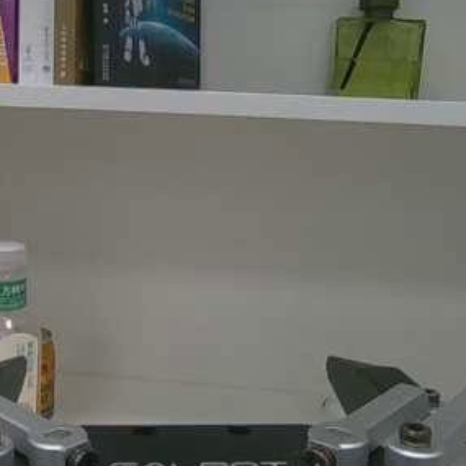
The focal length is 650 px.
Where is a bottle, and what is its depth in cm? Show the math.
Location: (380, 48)
Endpoints: (334, 41), (422, 47)
Size in pixels = sqrt((422 - 334)^2 + (47 - 41)^2) = 88 px
True size: about 8.9 cm
Depth = focal length * true size / size in pixels = 650 * 8.9 / 88 = 65.7 cm
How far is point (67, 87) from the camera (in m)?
0.514
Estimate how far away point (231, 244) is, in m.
0.758
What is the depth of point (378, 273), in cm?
74.5
